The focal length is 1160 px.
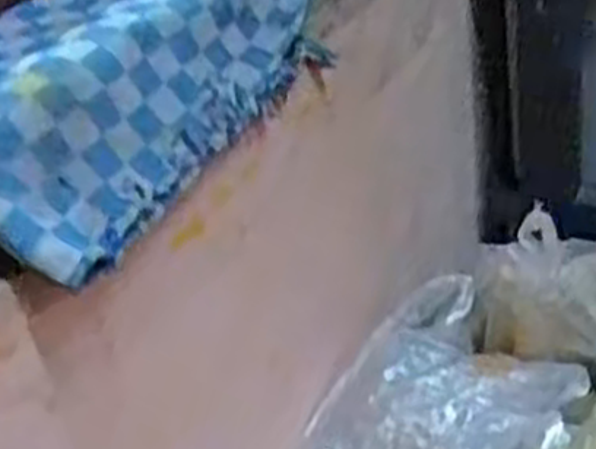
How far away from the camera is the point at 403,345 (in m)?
0.759

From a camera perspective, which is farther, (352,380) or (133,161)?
(352,380)

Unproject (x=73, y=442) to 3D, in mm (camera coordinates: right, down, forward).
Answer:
(-106, 104, 566)

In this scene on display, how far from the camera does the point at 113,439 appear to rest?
595mm

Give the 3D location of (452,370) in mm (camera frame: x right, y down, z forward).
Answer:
(101, 96, 755)

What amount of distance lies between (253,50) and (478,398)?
0.261 metres

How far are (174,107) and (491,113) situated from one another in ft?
1.297

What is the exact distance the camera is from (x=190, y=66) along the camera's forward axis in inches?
24.56

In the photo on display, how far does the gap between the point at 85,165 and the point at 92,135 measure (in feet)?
0.065

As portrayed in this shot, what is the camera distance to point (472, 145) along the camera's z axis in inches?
35.11

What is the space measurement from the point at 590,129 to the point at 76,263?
0.560m

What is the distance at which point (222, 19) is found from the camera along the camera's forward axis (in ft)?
2.135

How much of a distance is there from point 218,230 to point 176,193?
0.218ft

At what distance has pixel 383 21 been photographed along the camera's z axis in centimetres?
80.7

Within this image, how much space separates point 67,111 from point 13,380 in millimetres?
125

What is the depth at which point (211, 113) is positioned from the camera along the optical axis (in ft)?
2.037

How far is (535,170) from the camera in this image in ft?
3.155

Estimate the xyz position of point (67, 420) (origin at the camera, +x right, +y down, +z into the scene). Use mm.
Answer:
(-107, 92, 557)

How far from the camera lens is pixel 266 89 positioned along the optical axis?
0.653 m
